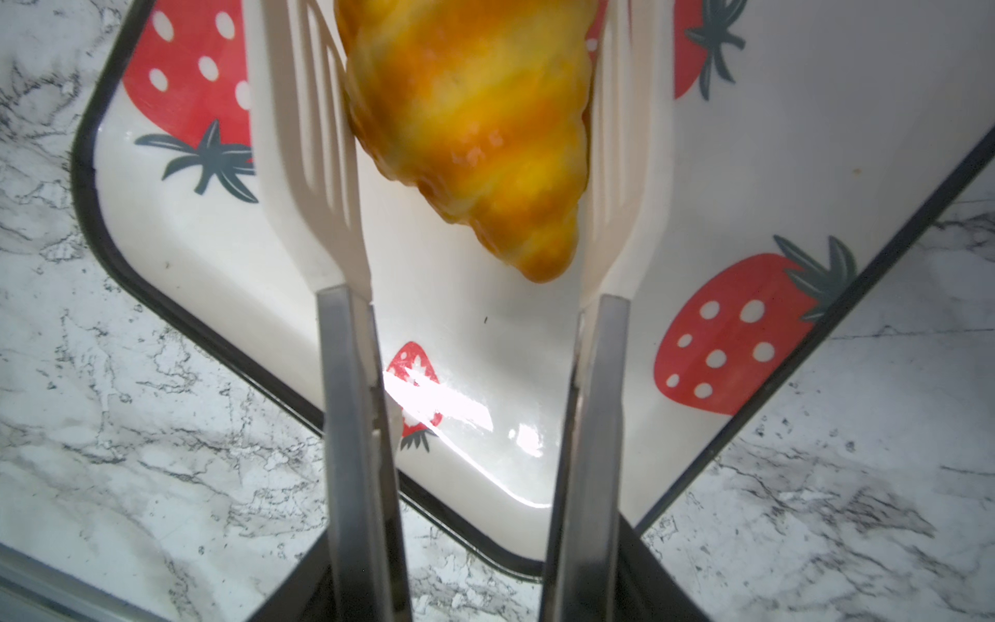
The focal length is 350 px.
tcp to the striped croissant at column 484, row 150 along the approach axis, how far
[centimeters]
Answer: 2.9
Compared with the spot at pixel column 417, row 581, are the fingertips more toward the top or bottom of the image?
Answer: top
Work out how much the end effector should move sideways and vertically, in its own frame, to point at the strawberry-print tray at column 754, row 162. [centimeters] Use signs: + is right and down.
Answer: [9.7, -7.3]
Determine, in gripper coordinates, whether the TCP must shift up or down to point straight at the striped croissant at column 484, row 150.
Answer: up
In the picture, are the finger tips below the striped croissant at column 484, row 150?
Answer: yes
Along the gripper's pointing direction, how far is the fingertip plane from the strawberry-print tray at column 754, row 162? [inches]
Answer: 3.1
